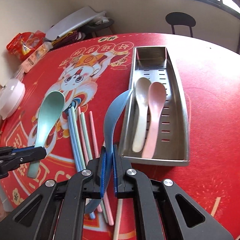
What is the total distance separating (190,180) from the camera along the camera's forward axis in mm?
141

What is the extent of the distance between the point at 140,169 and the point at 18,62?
961 mm

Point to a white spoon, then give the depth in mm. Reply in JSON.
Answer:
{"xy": [141, 112], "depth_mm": 199}

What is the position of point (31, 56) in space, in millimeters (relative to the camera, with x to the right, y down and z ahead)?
(-609, -460, 544)

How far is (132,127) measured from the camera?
0.616 ft

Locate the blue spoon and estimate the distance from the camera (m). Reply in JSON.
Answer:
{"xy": [113, 114], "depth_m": 0.111}

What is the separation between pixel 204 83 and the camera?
0.699ft

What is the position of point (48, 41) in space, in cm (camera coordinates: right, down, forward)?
(-55.5, -65.4, 64.5)

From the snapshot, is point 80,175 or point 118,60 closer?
point 80,175

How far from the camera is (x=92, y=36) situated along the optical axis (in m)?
0.874

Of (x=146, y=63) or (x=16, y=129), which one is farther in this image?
(x=16, y=129)

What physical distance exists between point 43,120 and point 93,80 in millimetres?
191

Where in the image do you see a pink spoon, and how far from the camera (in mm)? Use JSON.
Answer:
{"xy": [155, 117], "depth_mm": 189}

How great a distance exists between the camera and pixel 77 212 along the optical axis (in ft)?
0.139

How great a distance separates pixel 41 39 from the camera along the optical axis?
1.796 ft

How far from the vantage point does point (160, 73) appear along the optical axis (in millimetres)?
256

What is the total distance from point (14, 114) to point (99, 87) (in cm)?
43.3

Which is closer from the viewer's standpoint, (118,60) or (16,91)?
(118,60)

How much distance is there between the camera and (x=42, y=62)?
54.6 centimetres

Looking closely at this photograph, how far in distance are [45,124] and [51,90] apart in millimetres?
252
